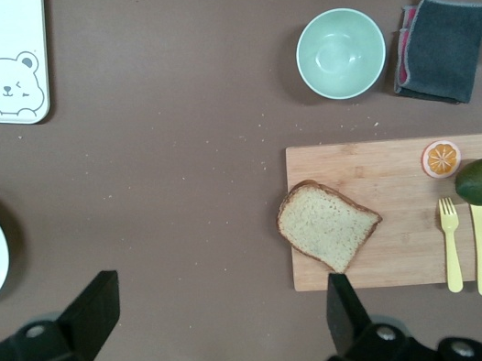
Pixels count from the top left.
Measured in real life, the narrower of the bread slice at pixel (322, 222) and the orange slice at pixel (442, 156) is the orange slice.
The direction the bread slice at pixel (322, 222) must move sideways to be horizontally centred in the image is left.
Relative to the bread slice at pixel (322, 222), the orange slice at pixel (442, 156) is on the right in the image.
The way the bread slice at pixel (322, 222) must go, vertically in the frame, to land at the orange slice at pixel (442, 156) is up.
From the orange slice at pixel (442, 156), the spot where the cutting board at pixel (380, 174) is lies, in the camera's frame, 8.8 centimeters left, 2.8 centimeters down and 1.4 centimeters forward.
